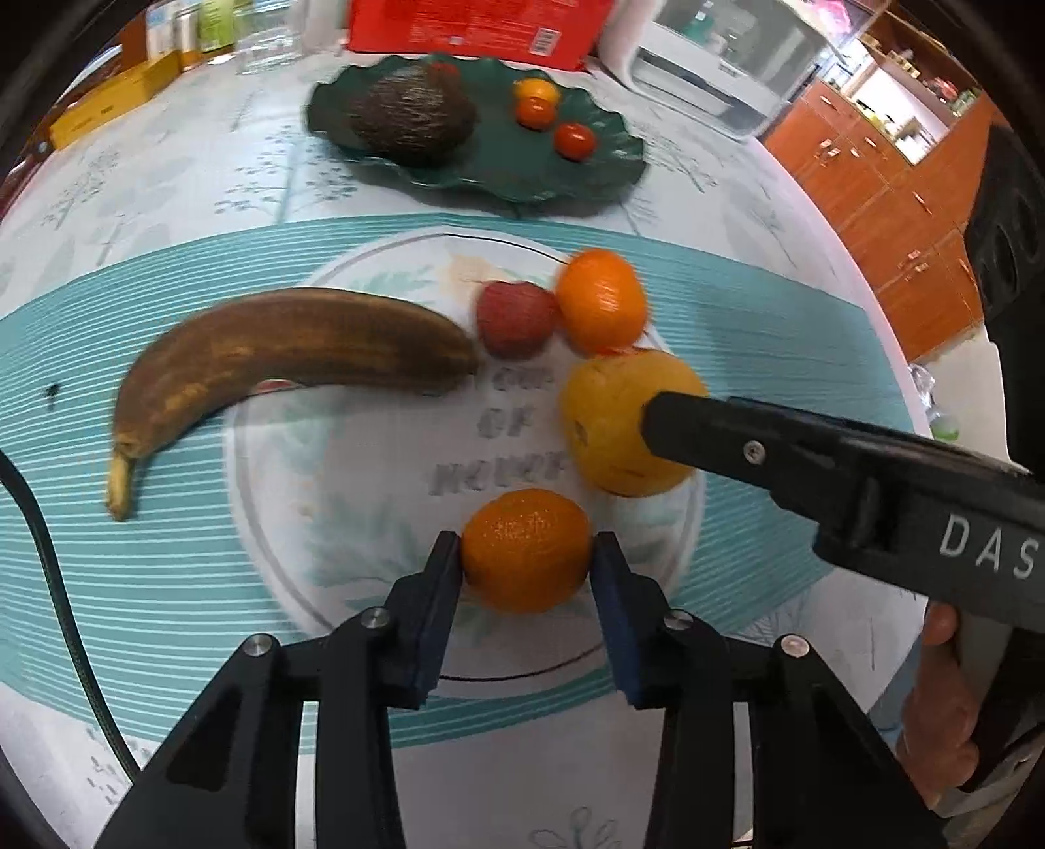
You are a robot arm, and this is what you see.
If I tell someone standing where the camera is to look right of the small orange at (524, 543) to find the banana, is that correct advice?
(1) no
(2) yes
1
If the picture loses rows of pixels from its top, does the banana outlast the small orange at (524, 543)?
(1) yes
(2) no
2
If the banana's image x-coordinate (increasing rightward) were mistakenly reported using the small orange at (524, 543)'s, would the value be too small or too large?
(1) too small
(2) too large
2
